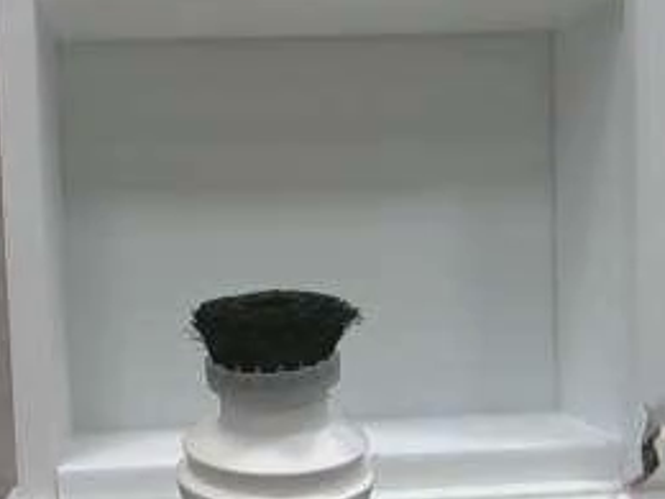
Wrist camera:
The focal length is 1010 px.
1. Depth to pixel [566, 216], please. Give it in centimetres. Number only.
53.0
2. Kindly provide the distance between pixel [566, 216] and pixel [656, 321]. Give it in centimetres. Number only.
9.9
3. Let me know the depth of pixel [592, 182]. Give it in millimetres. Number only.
495
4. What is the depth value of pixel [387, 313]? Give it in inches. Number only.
21.1
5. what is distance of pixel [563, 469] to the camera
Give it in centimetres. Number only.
45.2
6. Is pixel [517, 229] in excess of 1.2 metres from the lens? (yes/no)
No
